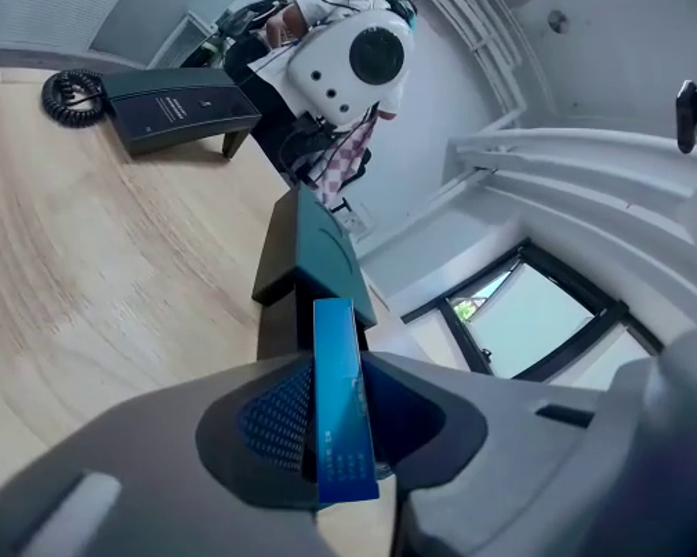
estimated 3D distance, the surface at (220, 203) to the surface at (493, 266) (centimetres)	187.1
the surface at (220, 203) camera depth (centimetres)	23.6
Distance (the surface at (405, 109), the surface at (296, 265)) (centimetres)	256.2
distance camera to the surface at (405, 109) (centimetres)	183.2
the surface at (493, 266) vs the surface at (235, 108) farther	surface at (493, 266)
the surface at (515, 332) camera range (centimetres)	135.4
